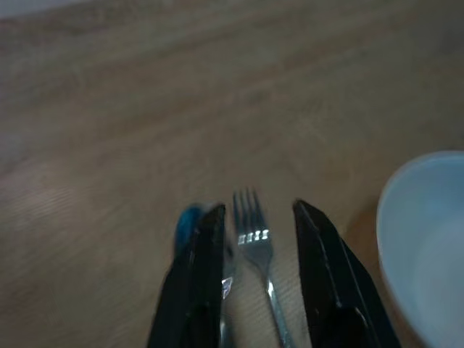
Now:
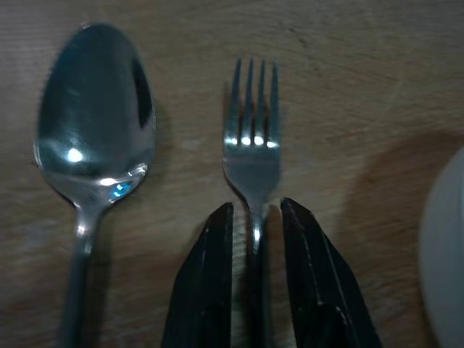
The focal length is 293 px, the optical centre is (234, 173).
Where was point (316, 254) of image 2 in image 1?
on the gripper
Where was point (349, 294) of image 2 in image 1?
on the gripper
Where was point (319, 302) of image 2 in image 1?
on the gripper
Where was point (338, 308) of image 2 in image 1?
on the gripper
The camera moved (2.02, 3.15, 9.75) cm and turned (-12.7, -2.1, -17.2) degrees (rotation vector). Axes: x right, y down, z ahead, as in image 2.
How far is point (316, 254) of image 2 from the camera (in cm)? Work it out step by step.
Match in image 1: it moves with the camera, so can't triangulate
Estimated depth ~ 7.5 cm
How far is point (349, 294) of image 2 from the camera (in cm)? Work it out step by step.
Match in image 1: it moves with the camera, so can't triangulate
Estimated depth ~ 6.7 cm
